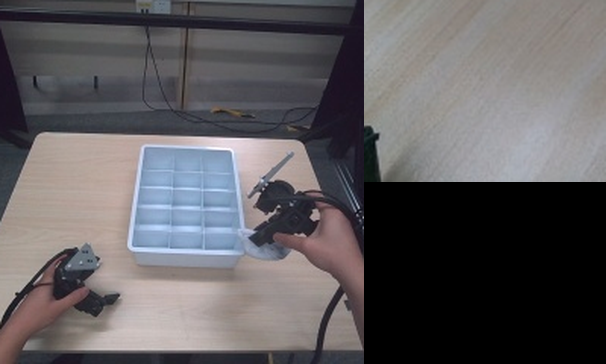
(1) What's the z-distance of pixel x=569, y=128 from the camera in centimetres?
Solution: Around 10.4 centimeters
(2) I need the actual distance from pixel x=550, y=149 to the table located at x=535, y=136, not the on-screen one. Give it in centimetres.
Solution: Around 0.5 centimeters
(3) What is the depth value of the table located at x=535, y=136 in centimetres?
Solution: Around 10.3 centimeters
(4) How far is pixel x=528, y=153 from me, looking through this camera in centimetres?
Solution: Around 10.1 centimeters
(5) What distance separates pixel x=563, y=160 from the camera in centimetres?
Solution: Around 9.9 centimeters
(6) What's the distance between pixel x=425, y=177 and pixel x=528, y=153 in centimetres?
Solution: Around 2.6 centimeters
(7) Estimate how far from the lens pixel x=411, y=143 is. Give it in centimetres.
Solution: Around 10.6 centimeters
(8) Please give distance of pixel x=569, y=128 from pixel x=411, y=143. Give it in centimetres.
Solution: Around 4.0 centimeters
